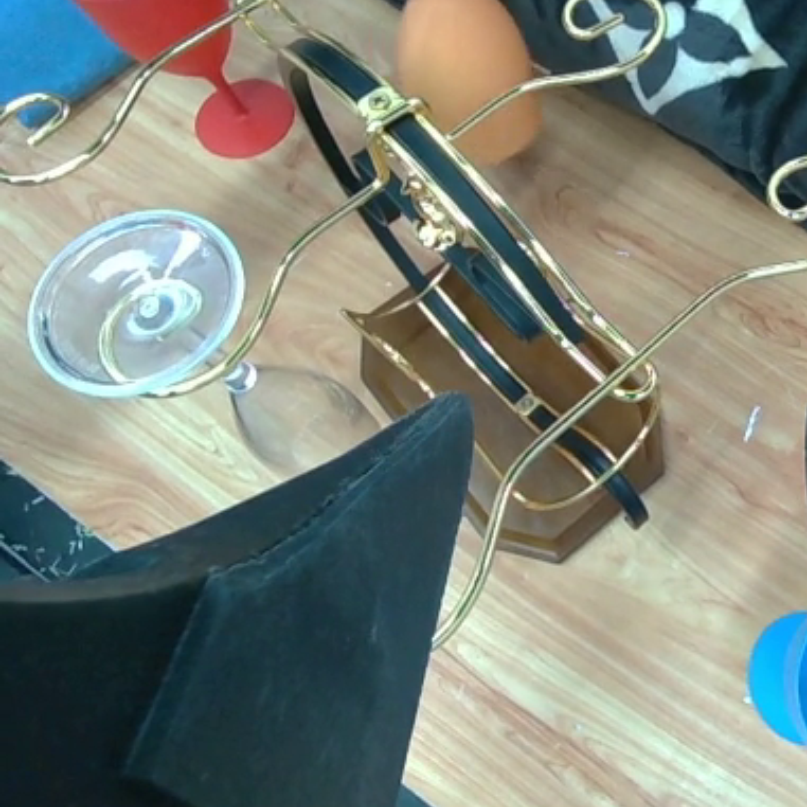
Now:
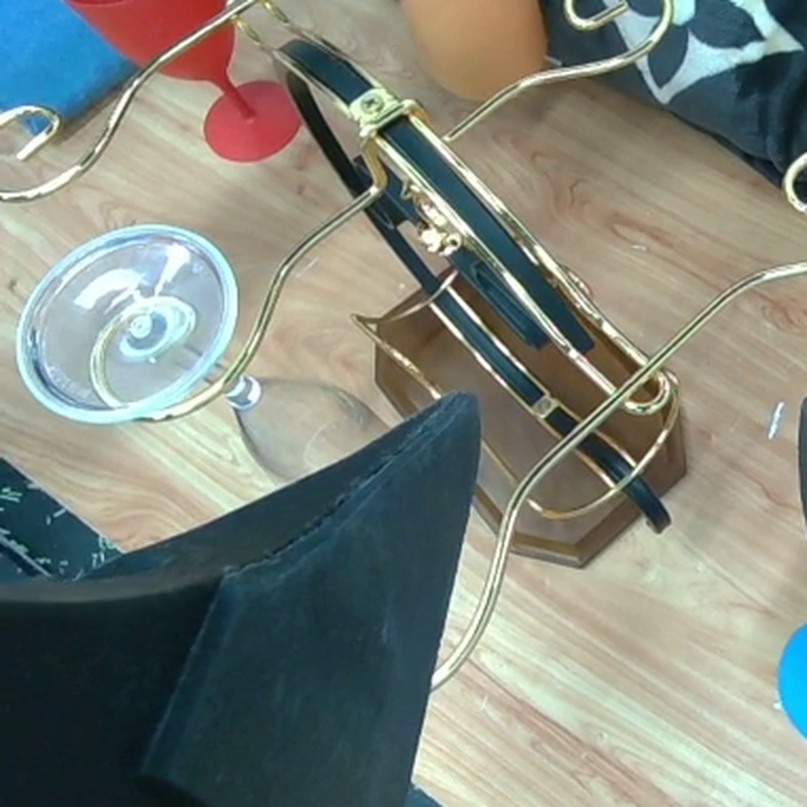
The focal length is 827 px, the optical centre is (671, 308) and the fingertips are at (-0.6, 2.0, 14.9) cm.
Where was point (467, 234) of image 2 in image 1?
[466, 227]
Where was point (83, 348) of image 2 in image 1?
[92, 325]
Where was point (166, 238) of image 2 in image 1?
[177, 222]
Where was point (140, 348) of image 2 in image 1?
[148, 327]
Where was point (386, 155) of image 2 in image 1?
[391, 151]
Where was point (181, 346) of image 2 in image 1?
[186, 327]
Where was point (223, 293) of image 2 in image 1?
[230, 278]
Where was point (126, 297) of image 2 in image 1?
[136, 278]
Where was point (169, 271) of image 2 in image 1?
[179, 255]
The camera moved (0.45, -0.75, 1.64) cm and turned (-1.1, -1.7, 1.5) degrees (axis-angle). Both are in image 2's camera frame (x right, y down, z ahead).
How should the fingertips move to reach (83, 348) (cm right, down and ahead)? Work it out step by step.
Same point in image 1: (92, 325)
Lens distortion: small
Without the rotation = (92, 325) rotated by (1.1, 1.7, -1.5) degrees = (128, 323)
Disparity in x = 128 − 83 = 45 px
Pixels from centre = 128 − 671 = -543 px
Depth = (focal length × move right − pixels from centre × move ahead) ÷ disparity = (827 × 0.45 − (-543) × 1.64) ÷ 45 = (372.15 − (-890.52)) ÷ 45 = 1262.67 ÷ 45 = 28.1 cm
Right of the camera ≈ -20.3 cm
Down from the camera ≈ 1.4 cm
From the fingertips = (right, down, depth) − fingertips = (-20.3, 1.4, 28.1) − (-0.6, 2.0, 14.9) = (-19.7, -0.6, 13.2) cm
Between the fingers? no
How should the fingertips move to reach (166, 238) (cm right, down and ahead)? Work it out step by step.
Same point in image 1: (177, 222)
Lens distortion: small
Without the rotation = (177, 222) rotated by (1.1, 1.7, -1.5) degrees = (207, 220)
Disparity in x = 207 − 166 = 41 px
Pixels from centre = 207 − 671 = -464 px
Depth = (focal length × move right − pixels from centre × move ahead) ÷ disparity = (827 × 0.45 − (-464) × 1.64) ÷ 41 = (372.15 − (-760.96)) ÷ 41 = 1133.11 ÷ 41 = 27.6 cm
Right of the camera ≈ -17.1 cm
Down from the camera ≈ -2.4 cm
From the fingertips = (right, down, depth) − fingertips = (-17.1, -2.4, 27.6) − (-0.6, 2.0, 14.9) = (-16.5, -4.4, 12.7) cm
Between the fingers? no
